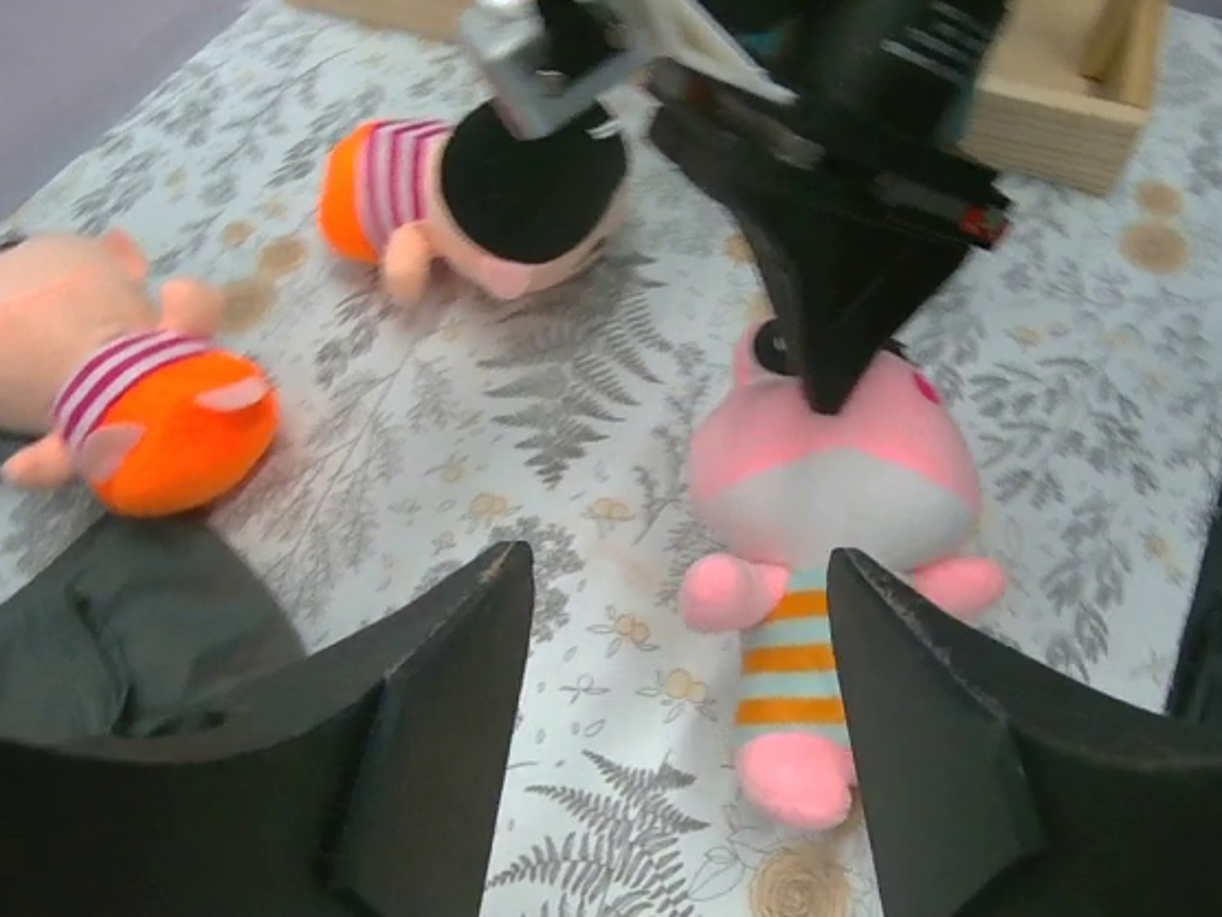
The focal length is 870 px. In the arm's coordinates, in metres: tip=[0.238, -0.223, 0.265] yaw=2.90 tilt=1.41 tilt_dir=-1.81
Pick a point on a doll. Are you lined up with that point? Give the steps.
Doll: pixel (148, 414)
Spot straight below the gripper: (669, 804)
Offset right in the image ≈ -0.232 m
Offset up in the image ≈ 0.146 m
Image right, in the arm's axes = (cos(yaw), sin(yaw)) = (cos(2.90), sin(2.90)) = (-0.971, 0.239)
Image up, in the arm's axes = (-sin(yaw), cos(yaw)) = (-0.239, -0.971)
Move = offset right × image right + offset up × image up = -0.232 × (-0.971, 0.239) + 0.146 × (-0.239, -0.971) = (0.190, -0.197) m
Goal = tip + move = (0.238, -0.223) + (0.190, -0.197) = (0.428, -0.420) m
Length of the move = √(0.190² + (-0.197)²) = 0.274 m
Lined up (within 0.02 m)? 0.274 ≥ 0.02, so no
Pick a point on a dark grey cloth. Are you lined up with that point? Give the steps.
Dark grey cloth: pixel (148, 616)
Spot straight below the gripper: (669, 804)
Offset right in the image ≈ -0.244 m
Offset up in the image ≈ 0.078 m
Image right, in the arm's axes = (cos(yaw), sin(yaw)) = (cos(2.90), sin(2.90)) = (-0.971, 0.239)
Image up, in the arm's axes = (-sin(yaw), cos(yaw)) = (-0.239, -0.971)
Move = offset right × image right + offset up × image up = -0.244 × (-0.971, 0.239) + 0.078 × (-0.239, -0.971) = (0.218, -0.134) m
Goal = tip + move = (0.238, -0.223) + (0.218, -0.134) = (0.456, -0.357) m
Length of the move = √(0.218² + (-0.134)²) = 0.256 m
Lined up (within 0.02 m)? 0.256 ≥ 0.02, so no
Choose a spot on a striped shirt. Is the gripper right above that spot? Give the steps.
Striped shirt: pixel (398, 146)
Spot straight below the gripper: (669, 804)
Offset right in the image ≈ -0.148 m
Offset up in the image ≈ 0.307 m
Image right, in the arm's axes = (cos(yaw), sin(yaw)) = (cos(2.90), sin(2.90)) = (-0.971, 0.239)
Image up, in the arm's axes = (-sin(yaw), cos(yaw)) = (-0.239, -0.971)
Move = offset right × image right + offset up × image up = -0.148 × (-0.971, 0.239) + 0.307 × (-0.239, -0.971) = (0.070, -0.333) m
Goal = tip + move = (0.238, -0.223) + (0.070, -0.333) = (0.308, -0.556) m
Length of the move = √(0.070² + (-0.333)²) = 0.340 m
Lined up (within 0.02 m)? 0.340 ≥ 0.02, so no
